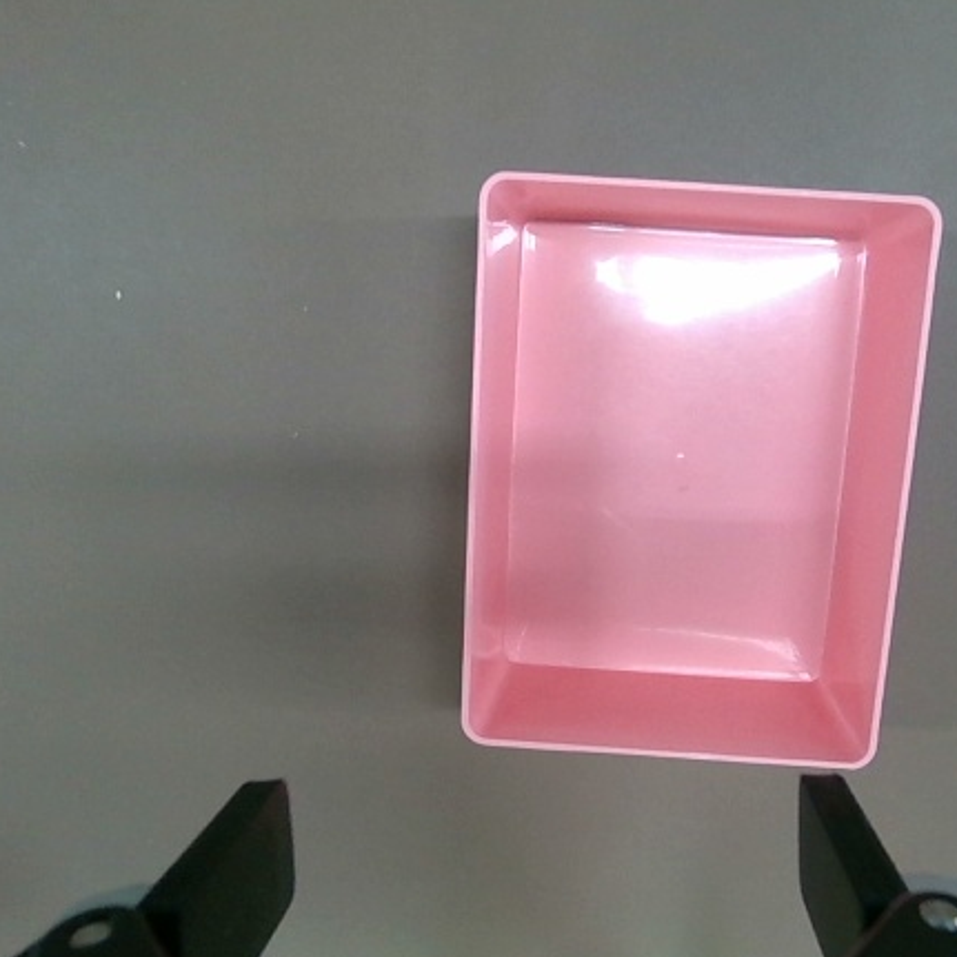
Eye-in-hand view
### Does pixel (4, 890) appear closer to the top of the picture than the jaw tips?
No.

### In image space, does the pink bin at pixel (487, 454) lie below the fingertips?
No.

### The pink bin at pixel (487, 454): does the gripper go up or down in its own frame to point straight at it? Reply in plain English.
In the end effector's frame, pointing straight at the pink bin at pixel (487, 454) requires the gripper to move up.

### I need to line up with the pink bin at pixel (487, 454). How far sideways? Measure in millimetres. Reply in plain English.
The sideways correction needed to align the end effector with the pink bin at pixel (487, 454) is 53 mm left.

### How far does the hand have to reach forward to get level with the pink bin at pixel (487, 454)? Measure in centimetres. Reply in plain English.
Ignoring sideways offset, the pink bin at pixel (487, 454) is ahead of the fingertips along the approach axis by 34.3 cm.

